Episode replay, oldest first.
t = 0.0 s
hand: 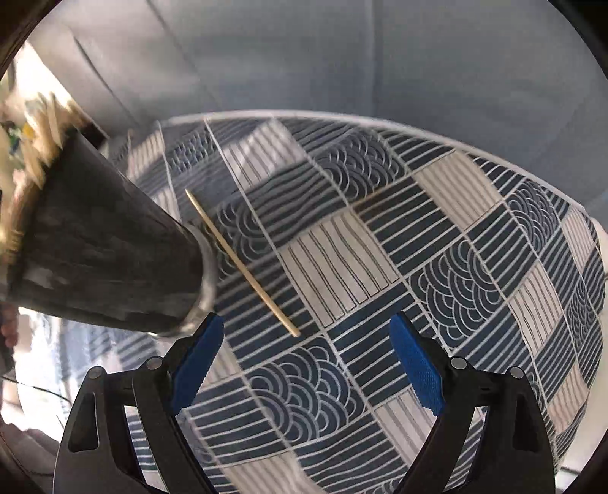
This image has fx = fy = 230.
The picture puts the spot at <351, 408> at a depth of 5.6 inches.
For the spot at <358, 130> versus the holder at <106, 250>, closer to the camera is the holder at <106, 250>.
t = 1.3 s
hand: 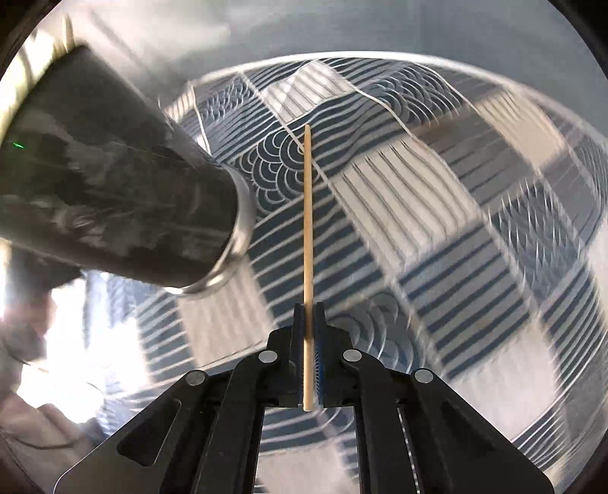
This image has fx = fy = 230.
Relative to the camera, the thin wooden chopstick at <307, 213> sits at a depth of 5.6 inches.
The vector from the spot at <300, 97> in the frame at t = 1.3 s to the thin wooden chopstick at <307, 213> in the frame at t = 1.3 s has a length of 4.9 inches.
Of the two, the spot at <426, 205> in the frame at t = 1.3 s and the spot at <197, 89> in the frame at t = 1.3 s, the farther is the spot at <197, 89> in the frame at t = 1.3 s.
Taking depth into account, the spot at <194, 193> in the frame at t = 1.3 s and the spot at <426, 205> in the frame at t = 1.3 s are 5.2 inches apart.
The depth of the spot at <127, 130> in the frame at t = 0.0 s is 12.6 inches.
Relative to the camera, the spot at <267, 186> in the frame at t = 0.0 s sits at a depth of 8.4 inches.
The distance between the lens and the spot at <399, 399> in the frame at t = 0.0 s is 5.4 inches.
